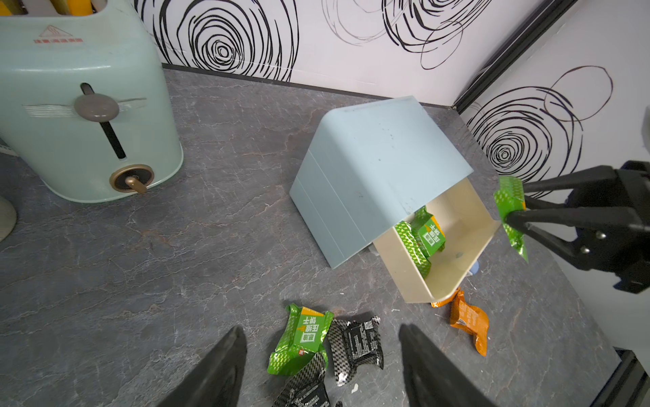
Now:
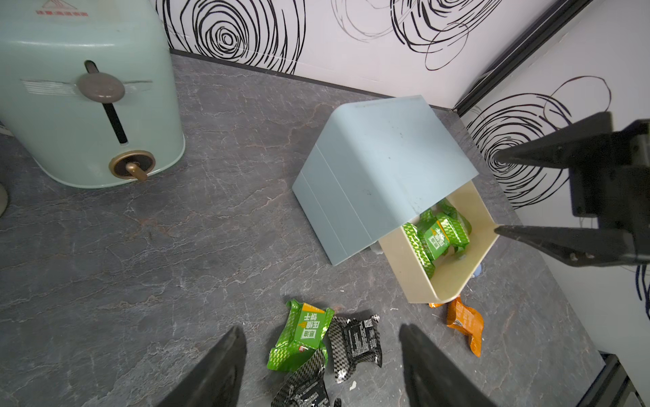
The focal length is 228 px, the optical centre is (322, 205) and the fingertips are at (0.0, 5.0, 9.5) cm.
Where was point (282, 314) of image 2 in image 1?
[282, 318]
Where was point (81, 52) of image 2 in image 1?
[77, 75]
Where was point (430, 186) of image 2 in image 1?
[422, 185]
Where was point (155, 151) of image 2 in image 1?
[153, 164]
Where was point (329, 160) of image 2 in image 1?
[322, 164]
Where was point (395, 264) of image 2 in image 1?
[390, 265]
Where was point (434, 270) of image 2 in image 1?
[430, 267]
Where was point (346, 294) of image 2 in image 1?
[345, 297]
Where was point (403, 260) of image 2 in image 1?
[397, 260]
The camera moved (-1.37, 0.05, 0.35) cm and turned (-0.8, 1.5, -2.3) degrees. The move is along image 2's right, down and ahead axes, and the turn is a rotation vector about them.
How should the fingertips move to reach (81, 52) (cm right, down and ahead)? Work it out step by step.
In image 1: (77, 75)
Lens distortion: small
Corrected for the turn = (77, 75) rotated by (0.8, -1.5, 2.3) degrees = (67, 57)
Shift in x = 67 - 81 = -14 px
Pixels from centre = 67 - 322 = -255 px
Depth = (focal length * move right - pixels from centre * move ahead) / shift = (228 * (-1.37) - (-255) * 0.35) / (-14) = (-312.36 - (-89.25)) / (-14) = -223.11 / (-14) = 15.9 cm
Right of the camera ~ -16.9 cm
Down from the camera ~ -10.1 cm
Offset = (right, down, depth) - fingertips = (-16.9, -10.1, 15.9) - (0.0, 5.0, 9.5) = (-16.9, -15.1, 6.4) cm
Between the fingers? no
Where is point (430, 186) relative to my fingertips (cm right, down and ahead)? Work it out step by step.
In image 1: (422, 185)
Lens distortion: small
Corrected for the turn = (422, 185) rotated by (0.8, -1.5, 2.3) degrees = (416, 186)
Shift in x = 416 - 430 = -14 px
Pixels from centre = 416 - 322 = 94 px
Depth = (focal length * move right - pixels from centre * move ahead) / shift = (228 * (-1.37) - 94 * 0.35) / (-14) = (-312.36 - 32.9) / (-14) = -345.26 / (-14) = 24.7 cm
Right of the camera ~ 11.7 cm
Down from the camera ~ -1.9 cm
Offset = (right, down, depth) - fingertips = (11.7, -1.9, 24.7) - (0.0, 5.0, 9.5) = (11.7, -6.9, 15.2) cm
Between the fingers? no
